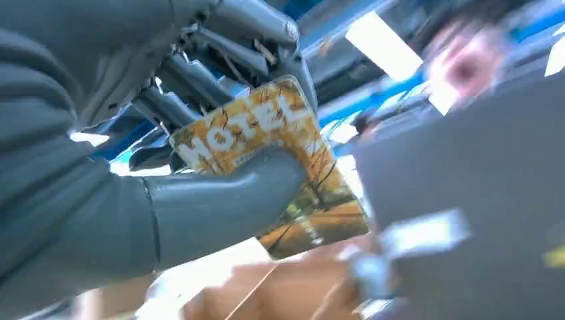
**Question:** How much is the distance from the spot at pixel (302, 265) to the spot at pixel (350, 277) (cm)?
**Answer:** 5.6 cm

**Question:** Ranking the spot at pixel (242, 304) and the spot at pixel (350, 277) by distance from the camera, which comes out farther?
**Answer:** The spot at pixel (242, 304)

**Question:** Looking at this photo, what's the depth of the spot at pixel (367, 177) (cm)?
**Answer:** 28.9 cm

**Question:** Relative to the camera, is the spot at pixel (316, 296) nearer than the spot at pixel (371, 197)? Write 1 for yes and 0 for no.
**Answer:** 1

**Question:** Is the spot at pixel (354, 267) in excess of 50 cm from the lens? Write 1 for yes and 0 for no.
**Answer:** 0

